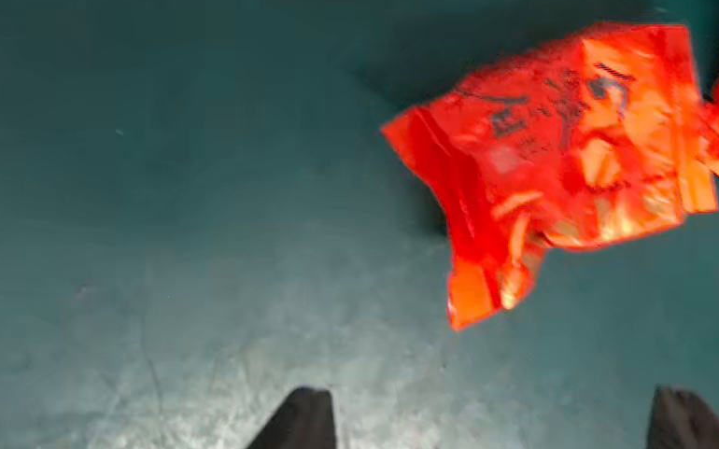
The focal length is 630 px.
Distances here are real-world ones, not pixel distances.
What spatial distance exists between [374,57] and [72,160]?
0.07 meters

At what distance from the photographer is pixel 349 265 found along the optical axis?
17.9cm

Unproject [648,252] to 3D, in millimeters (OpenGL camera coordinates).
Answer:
(93, -10, -196)

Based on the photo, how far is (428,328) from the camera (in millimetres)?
187

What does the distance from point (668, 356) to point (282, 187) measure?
135 millimetres

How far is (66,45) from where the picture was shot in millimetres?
157

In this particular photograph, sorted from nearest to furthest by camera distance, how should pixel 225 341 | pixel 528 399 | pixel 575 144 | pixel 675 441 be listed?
pixel 675 441, pixel 575 144, pixel 225 341, pixel 528 399

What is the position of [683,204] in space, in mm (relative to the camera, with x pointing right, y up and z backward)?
(91, 4, -166)

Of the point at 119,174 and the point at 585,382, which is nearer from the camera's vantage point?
the point at 119,174

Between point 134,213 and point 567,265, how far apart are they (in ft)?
0.39

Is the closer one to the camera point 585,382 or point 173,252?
point 173,252

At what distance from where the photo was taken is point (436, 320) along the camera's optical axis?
18.7cm

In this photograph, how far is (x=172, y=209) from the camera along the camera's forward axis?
16.8 cm

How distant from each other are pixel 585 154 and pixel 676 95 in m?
0.03

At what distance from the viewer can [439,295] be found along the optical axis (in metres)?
0.19

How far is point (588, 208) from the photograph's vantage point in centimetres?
15.9

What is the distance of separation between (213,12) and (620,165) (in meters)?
0.11

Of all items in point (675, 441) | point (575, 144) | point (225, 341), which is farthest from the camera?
point (225, 341)

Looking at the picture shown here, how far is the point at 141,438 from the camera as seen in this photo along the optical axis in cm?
17.9

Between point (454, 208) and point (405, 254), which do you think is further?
point (405, 254)

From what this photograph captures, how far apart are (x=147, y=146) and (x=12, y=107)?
28 mm

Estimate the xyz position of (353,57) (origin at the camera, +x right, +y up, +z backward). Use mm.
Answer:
(-2, 42, -167)

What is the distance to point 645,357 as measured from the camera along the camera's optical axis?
203 mm
